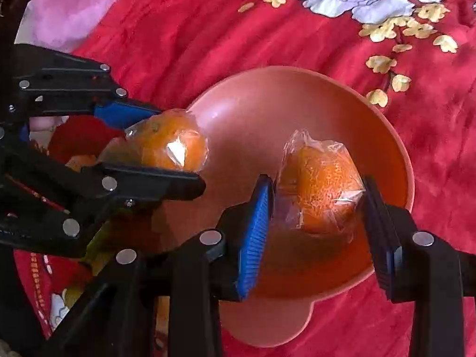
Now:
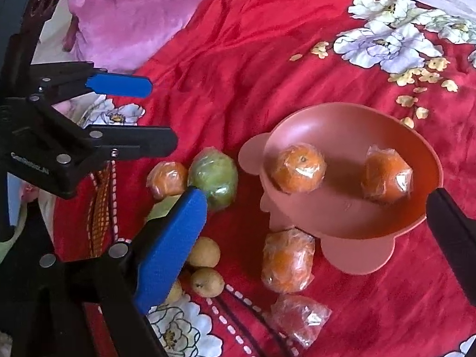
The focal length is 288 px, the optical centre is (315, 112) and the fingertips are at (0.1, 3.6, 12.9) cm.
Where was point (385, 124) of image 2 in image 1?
[337, 99]
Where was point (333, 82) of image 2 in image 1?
[285, 37]
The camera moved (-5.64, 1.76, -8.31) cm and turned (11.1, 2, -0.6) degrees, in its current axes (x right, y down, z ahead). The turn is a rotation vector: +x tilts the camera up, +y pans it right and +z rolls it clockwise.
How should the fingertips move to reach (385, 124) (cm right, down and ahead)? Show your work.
Match in image 1: (337, 99)
Lens distortion: small
Corrected for the turn = (337, 99) rotated by (-11.1, -2, 0.6) degrees = (327, 155)
Disparity in x = 327 - 385 = -58 px
Pixels from centre = 327 - 315 = 12 px
Depth = (focal length * move right - pixels from centre * move ahead) / disparity = (288 * (-5.64) - 12 * (-8.31)) / (-58) = (-1624.32 - (-99.72)) / (-58) = -1524.6 / (-58) = 26.3 cm
Right of the camera = (x - centre x) * depth / focal length = (385 - 315) * 26.3 / 288 = 6.4 cm
Down from the camera = (y - centre y) * depth / focal length = (124 - 112) * 26.3 / 288 = 1.1 cm
From the fingertips = (right, down, depth) - fingertips = (6.4, 1.1, 26.3) - (0.1, 3.6, 12.9) = (6.3, -2.5, 13.4) cm
Is that point where the fingertips would close? no
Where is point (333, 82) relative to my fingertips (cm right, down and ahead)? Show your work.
Match in image 1: (285, 37)
Lens distortion: small
Corrected for the turn = (285, 37) rotated by (-11.1, -2, 0.6) degrees = (276, 94)
Disparity in x = 276 - 333 = -57 px
Pixels from centre = 276 - 315 = -39 px
Depth = (focal length * move right - pixels from centre * move ahead) / disparity = (288 * (-5.64) - (-39) * (-8.31)) / (-57) = (-1624.32 - 324.09) / (-57) = -1948.41 / (-57) = 34.2 cm
Right of the camera: about 2.2 cm
Down from the camera: about -3.7 cm
From the fingertips = (right, down, depth) - fingertips = (2.2, -3.7, 34.2) - (0.1, 3.6, 12.9) = (2.1, -7.3, 21.3) cm
Is that point where the fingertips would close? no
